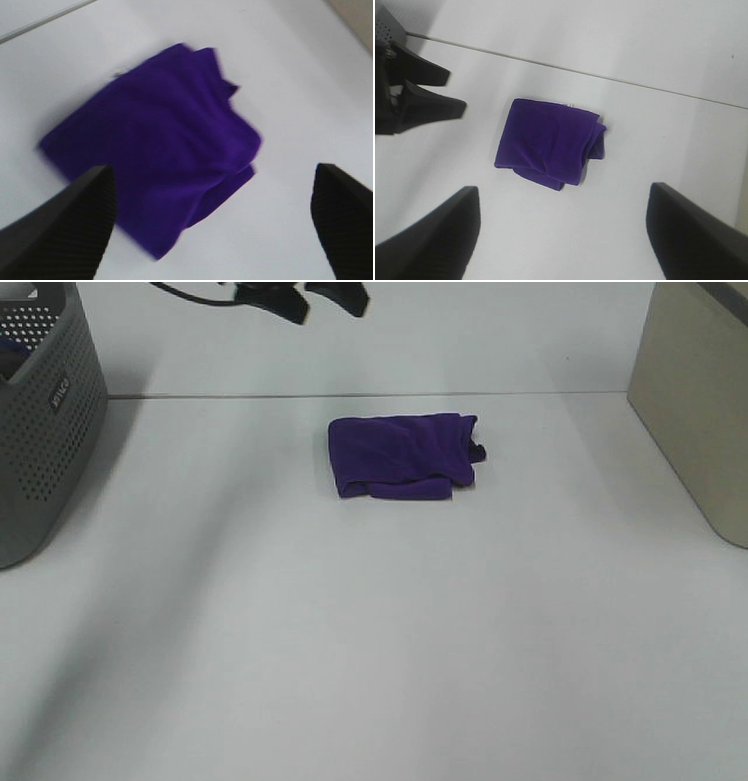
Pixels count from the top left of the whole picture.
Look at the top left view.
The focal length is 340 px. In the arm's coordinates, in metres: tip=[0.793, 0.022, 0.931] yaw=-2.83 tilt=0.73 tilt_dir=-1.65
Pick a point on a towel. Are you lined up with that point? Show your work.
Towel: pixel (154, 149)
Spot straight below the gripper: (135, 197)
Offset right in the picture ≈ 0.012 m
Offset up in the picture ≈ 0.040 m
Picture right, in the arm's axes = (cos(yaw), sin(yaw)) = (cos(-2.83), sin(-2.83)) = (-0.952, -0.307)
Picture up, in the arm's axes = (-sin(yaw), cos(yaw)) = (0.307, -0.952)
Move = offset right × picture right + offset up × picture up = 0.012 × (-0.952, -0.307) + 0.040 × (0.307, -0.952) = (0.001, -0.042) m
Goal = tip + move = (0.793, 0.022) + (0.001, -0.042) = (0.794, -0.020) m
Distance to move = √(0.001² + (-0.042)²) = 0.042 m
Lined up (within 0.02 m)? 0.042 ≥ 0.02, so no
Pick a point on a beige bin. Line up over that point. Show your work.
Beige bin: pixel (367, 5)
Spot straight below the gripper: (135, 197)
Offset right in the picture ≈ 0.275 m
Offset up in the picture ≈ 0.244 m
Picture right, in the arm's axes = (cos(yaw), sin(yaw)) = (cos(-2.83), sin(-2.83)) = (-0.952, -0.307)
Picture up, in the arm's axes = (-sin(yaw), cos(yaw)) = (0.307, -0.952)
Move = offset right × picture right + offset up × picture up = 0.275 × (-0.952, -0.307) + 0.244 × (0.307, -0.952) = (-0.187, -0.317) m
Goal = tip + move = (0.793, 0.022) + (-0.187, -0.317) = (0.606, -0.295) m
Distance to move = √((-0.187)² + (-0.317)²) = 0.368 m
Lined up already (within 0.02 m)? 0.368 ≥ 0.02, so no
